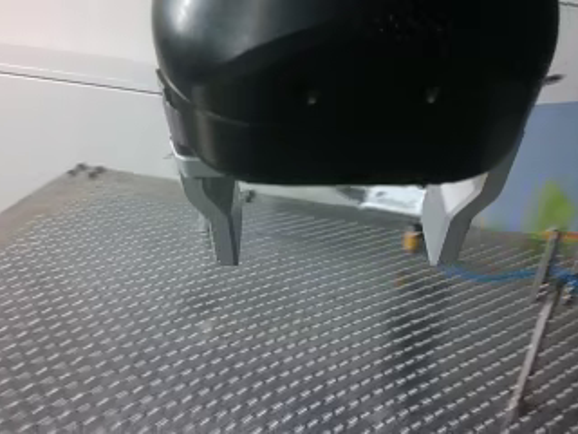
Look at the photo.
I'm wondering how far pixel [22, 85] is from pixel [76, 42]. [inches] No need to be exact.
Around 10 inches, point to point.
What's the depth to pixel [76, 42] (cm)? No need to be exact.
The depth is 153 centimetres.
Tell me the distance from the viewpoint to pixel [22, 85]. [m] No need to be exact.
It's roughly 1.34 metres from the lens.
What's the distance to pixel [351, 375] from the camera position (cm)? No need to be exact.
Pixel [351, 375] sits about 48 centimetres away.
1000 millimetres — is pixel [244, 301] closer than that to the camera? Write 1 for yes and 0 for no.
1
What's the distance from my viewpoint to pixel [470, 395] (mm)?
470 millimetres or so.
